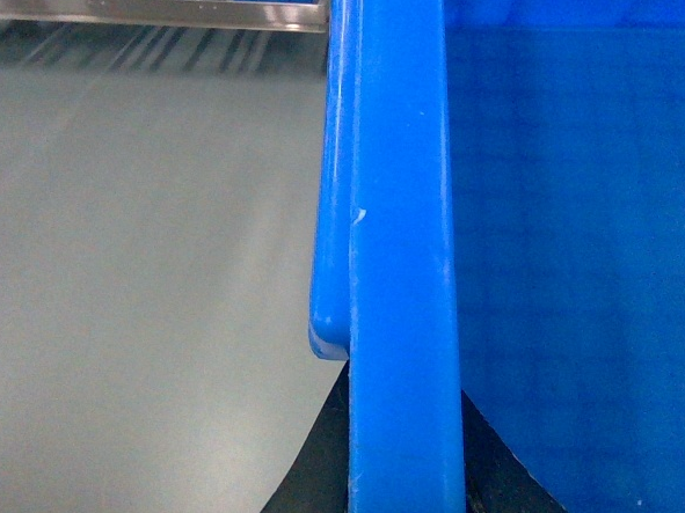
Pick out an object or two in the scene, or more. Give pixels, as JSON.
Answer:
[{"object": "shelf", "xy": [152, 12]}]

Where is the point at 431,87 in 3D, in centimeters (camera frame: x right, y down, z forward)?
(1.4, -2.7, 7.6)

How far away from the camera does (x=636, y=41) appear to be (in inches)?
10.68

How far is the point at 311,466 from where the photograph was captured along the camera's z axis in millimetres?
69

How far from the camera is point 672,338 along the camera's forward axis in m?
0.221

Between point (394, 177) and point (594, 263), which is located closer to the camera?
point (394, 177)

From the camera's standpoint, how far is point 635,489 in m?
0.205

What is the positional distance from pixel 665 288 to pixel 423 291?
22.0cm

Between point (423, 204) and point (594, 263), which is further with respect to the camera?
point (594, 263)

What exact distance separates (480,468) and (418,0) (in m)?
0.080

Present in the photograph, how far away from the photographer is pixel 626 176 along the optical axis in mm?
246

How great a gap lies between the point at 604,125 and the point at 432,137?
22.9cm

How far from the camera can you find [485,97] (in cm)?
26.3

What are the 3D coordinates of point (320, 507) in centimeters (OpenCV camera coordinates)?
(-0.3, 3.5, 6.4)

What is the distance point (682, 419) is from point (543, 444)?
2.68 inches

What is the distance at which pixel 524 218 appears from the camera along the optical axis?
24.0cm

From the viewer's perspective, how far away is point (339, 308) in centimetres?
7.3
